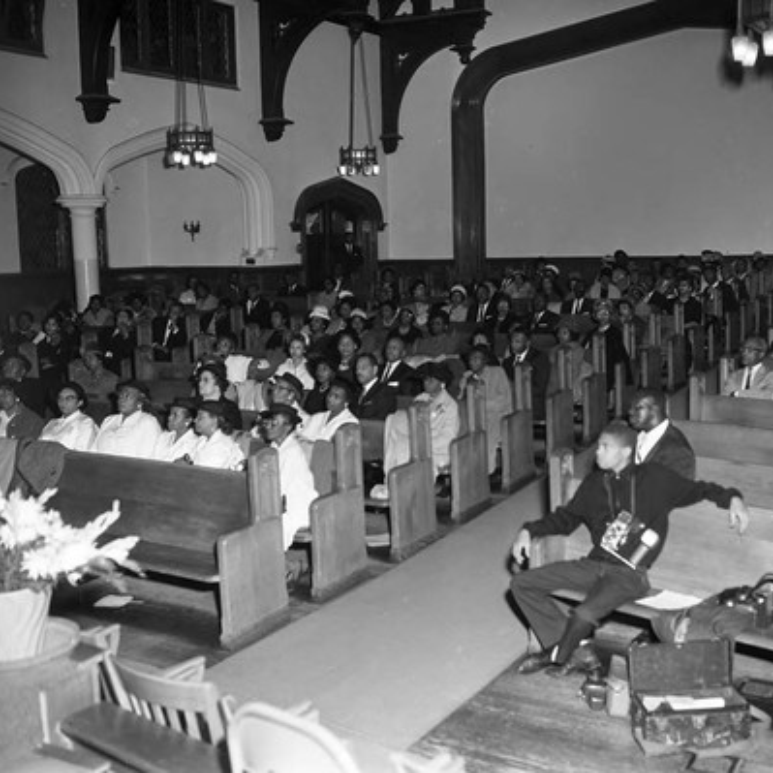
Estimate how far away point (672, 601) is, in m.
4.738
